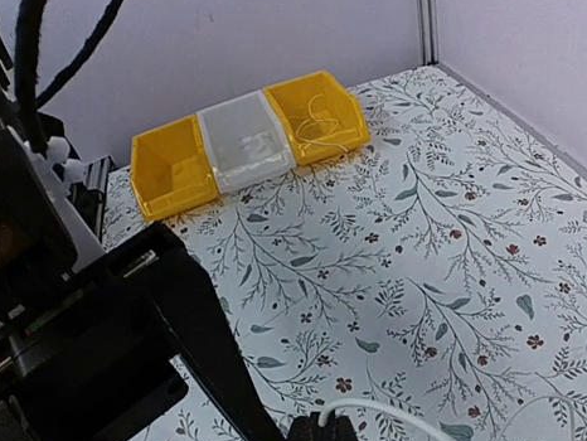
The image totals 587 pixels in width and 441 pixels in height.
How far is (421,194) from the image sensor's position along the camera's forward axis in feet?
1.865

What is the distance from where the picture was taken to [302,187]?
63.4cm

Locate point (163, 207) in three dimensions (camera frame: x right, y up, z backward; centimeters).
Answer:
(-19.1, 1.9, -61.0)

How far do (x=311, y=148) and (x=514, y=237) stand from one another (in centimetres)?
31.3

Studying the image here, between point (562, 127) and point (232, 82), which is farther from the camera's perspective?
point (232, 82)

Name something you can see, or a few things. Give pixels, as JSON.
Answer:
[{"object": "thin white wire", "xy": [425, 425]}]

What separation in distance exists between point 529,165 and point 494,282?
22.7cm

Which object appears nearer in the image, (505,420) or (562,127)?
(505,420)

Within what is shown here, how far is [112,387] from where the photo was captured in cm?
13.9

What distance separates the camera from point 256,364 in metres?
0.439

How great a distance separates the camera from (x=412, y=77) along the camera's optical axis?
2.662ft

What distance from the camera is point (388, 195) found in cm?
58.0

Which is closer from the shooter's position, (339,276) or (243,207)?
(339,276)

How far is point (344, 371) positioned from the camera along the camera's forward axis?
0.413m

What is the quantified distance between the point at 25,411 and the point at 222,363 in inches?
2.65

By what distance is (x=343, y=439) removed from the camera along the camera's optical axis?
7.9 centimetres

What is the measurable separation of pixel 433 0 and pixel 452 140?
1.197 ft

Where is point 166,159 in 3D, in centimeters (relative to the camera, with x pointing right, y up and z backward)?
(-22.6, 10.8, -74.0)
